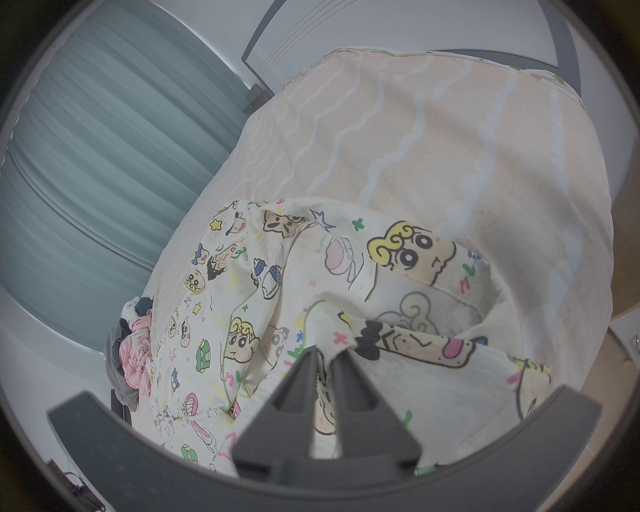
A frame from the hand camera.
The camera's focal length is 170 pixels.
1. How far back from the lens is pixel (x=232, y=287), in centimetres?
18 cm or so.
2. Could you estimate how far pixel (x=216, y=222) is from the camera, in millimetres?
Roughly 272 mm from the viewpoint.
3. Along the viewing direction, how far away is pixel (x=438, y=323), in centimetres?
It's about 7 cm away.
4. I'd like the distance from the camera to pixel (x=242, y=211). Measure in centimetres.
Its depth is about 25 cm.
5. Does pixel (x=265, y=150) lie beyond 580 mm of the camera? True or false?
false
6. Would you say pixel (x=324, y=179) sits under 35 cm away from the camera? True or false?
true
